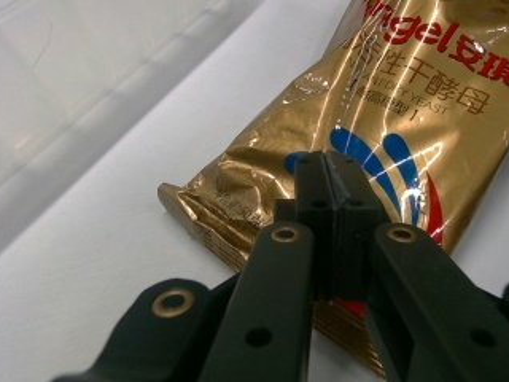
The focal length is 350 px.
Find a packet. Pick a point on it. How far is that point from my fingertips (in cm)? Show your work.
Where the fingertips would meet: pixel (331, 197), depth ≈ 11.2 cm
Packet: pixel (414, 99), depth ≈ 10.0 cm
Forward = object depth − fingertip depth = 10.0 − 11.2 = -1.2 cm
Right of the fingertips ≈ 2.3 cm
Down from the fingertips ≈ -2.9 cm
Straight-line distance = √(forward² + right² + down²) = √((-1.2)² + 2.3² + (-2.9)²) = 3.9 cm
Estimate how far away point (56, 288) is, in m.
0.113
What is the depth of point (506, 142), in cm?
10.0
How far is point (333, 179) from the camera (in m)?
0.091
